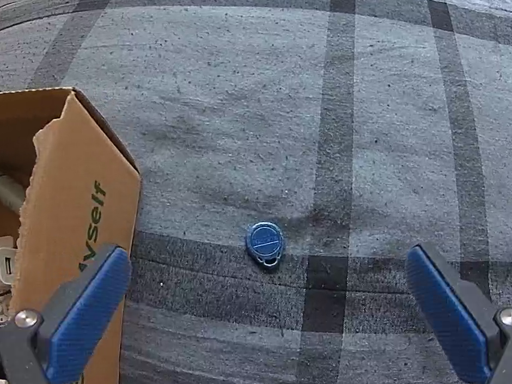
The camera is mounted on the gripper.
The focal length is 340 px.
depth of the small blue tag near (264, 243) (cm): 22.8
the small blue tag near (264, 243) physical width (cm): 2.8
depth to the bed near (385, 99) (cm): 28.0
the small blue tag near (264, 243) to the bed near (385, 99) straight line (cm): 16.1
